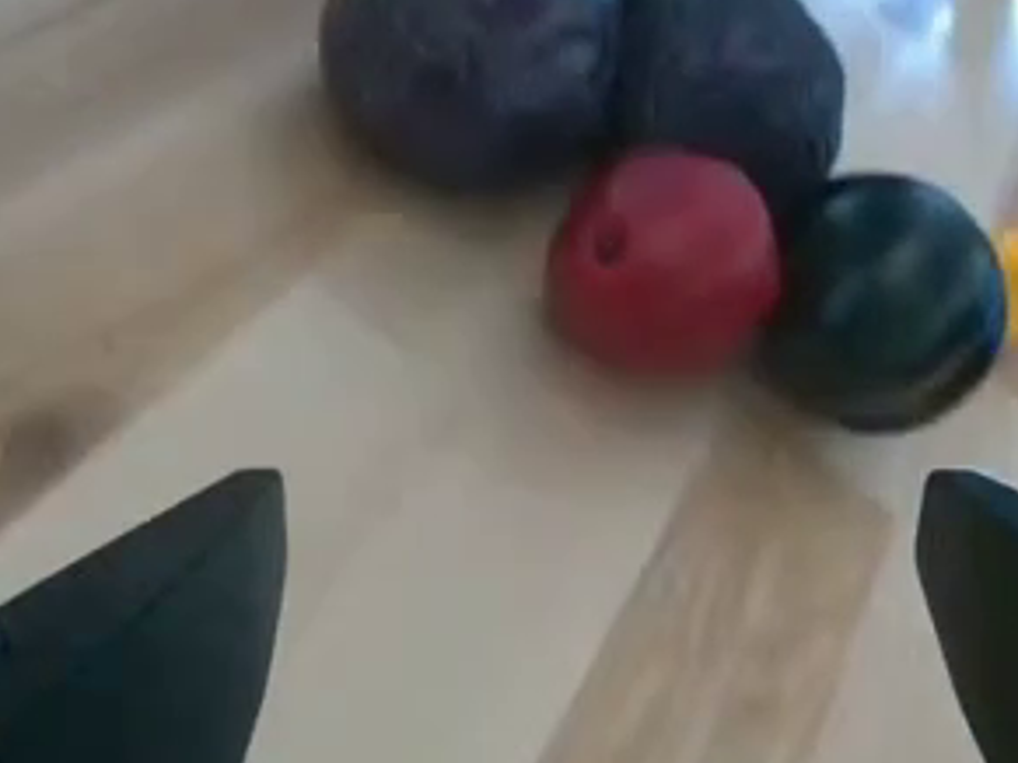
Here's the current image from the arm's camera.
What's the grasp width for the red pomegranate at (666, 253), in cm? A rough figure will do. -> The true width of the red pomegranate at (666, 253) is 5 centimetres.
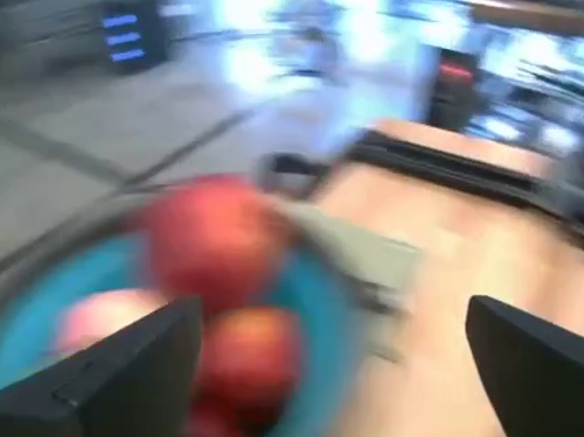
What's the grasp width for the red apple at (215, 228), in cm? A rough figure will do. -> The true width of the red apple at (215, 228) is 7 centimetres.
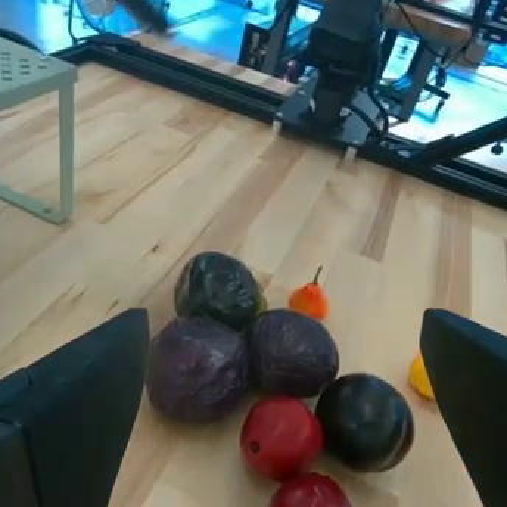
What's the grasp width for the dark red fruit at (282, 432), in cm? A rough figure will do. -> The true width of the dark red fruit at (282, 432) is 4 centimetres.
